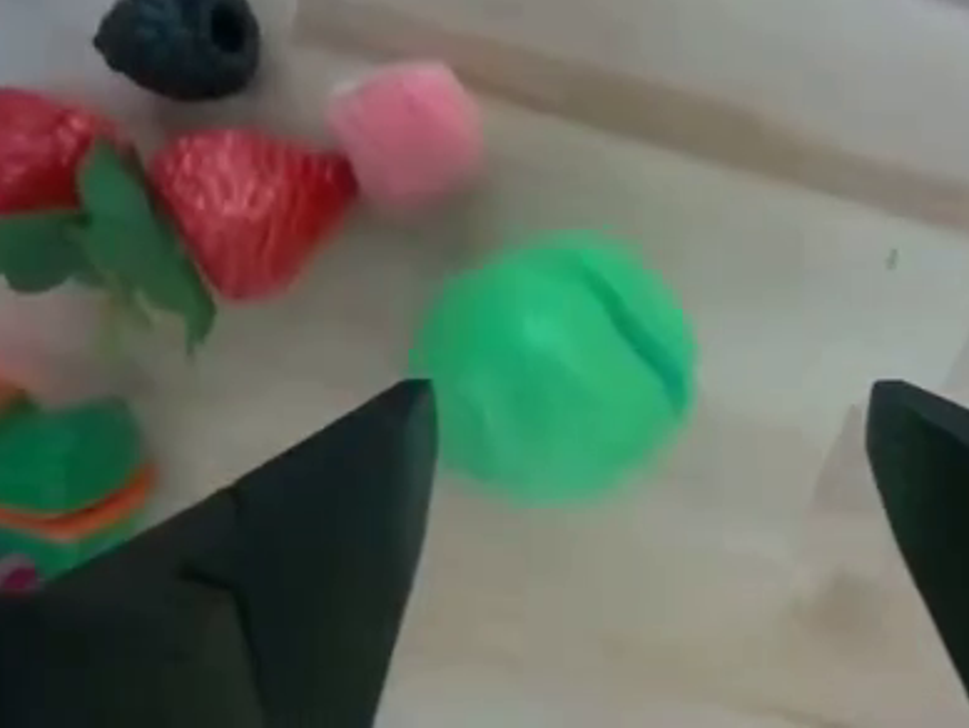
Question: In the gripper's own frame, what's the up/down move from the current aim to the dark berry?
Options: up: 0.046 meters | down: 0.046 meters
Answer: up: 0.046 meters

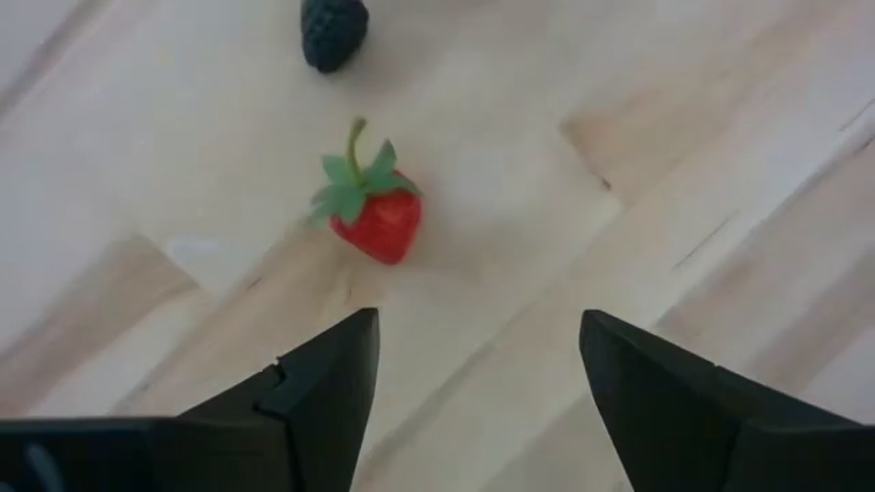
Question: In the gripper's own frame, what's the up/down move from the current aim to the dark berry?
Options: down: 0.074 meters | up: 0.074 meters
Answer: up: 0.074 meters

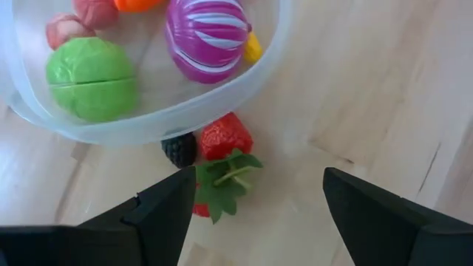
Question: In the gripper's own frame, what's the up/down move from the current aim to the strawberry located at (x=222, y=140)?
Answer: Up: 0.005 meters

